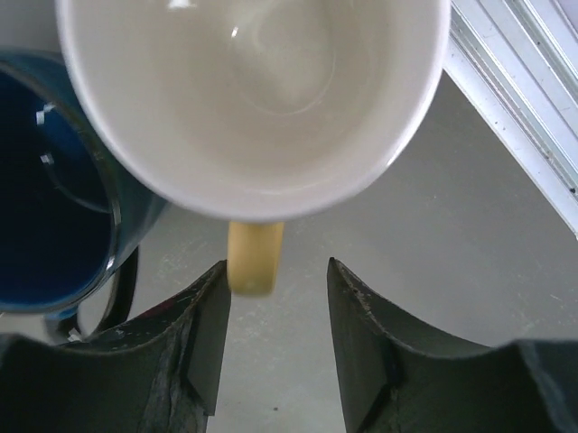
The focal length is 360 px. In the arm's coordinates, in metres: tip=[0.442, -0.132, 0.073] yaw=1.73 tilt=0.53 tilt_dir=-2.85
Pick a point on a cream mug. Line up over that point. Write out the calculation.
Cream mug: pixel (257, 112)
Going straight down, the gripper lands at: (288, 223)
Error right in the image ≈ -0.016 m
Error up in the image ≈ 0.060 m
Image right, in the arm's axes = (cos(yaw), sin(yaw)) = (cos(1.73), sin(1.73)) = (-0.159, 0.987)
Image up, in the arm's axes = (-sin(yaw), cos(yaw)) = (-0.987, -0.159)
Move = error right × image right + error up × image up = -0.016 × (-0.159, 0.987) + 0.060 × (-0.987, -0.159) = (-0.057, -0.025) m
New position = tip + move = (0.442, -0.132) + (-0.057, -0.025) = (0.385, -0.157) m
Length of the move = √((-0.057)² + (-0.025)²) = 0.062 m
Lined up before moving (within 0.02 m)? 0.062 ≥ 0.02, so no
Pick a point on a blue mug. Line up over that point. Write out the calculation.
Blue mug: pixel (77, 214)
Going straight down, the gripper lands at: (288, 223)
Error right in the image ≈ -0.109 m
Error up in the image ≈ 0.009 m
Image right, in the arm's axes = (cos(yaw), sin(yaw)) = (cos(1.73), sin(1.73)) = (-0.159, 0.987)
Image up, in the arm's axes = (-sin(yaw), cos(yaw)) = (-0.987, -0.159)
Move = error right × image right + error up × image up = -0.109 × (-0.159, 0.987) + 0.009 × (-0.987, -0.159) = (0.008, -0.109) m
New position = tip + move = (0.442, -0.132) + (0.008, -0.109) = (0.450, -0.241) m
Length of the move = √(0.008² + (-0.109)²) = 0.109 m
Lined up before moving (within 0.02 m)? 0.109 ≥ 0.02, so no
